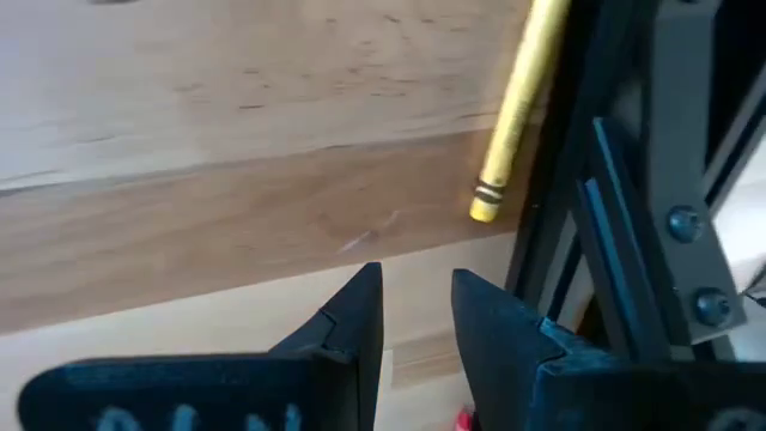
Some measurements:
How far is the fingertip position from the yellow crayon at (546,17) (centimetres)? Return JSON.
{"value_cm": 7.8}
